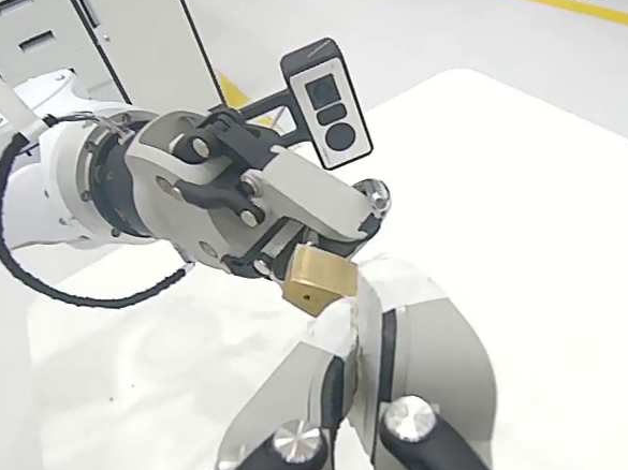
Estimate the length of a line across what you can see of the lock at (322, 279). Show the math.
Real size ≈ 2.4 cm
Edges: (309, 315), (332, 253)
Size in pixels = √((332 - 309)² + (315 - 253)²) = 66 px
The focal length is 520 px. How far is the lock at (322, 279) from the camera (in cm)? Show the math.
Depth = focal length · real size / size in pixels = 520 · 2.4 / 66 = 18.9 cm
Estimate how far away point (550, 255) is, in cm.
41.6
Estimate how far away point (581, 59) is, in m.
2.097
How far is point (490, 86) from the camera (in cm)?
61.0
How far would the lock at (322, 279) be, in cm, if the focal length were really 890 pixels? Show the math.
Depth = focal length · real size / size in pixels = 890 · 2.4 / 66 = 32.4 cm
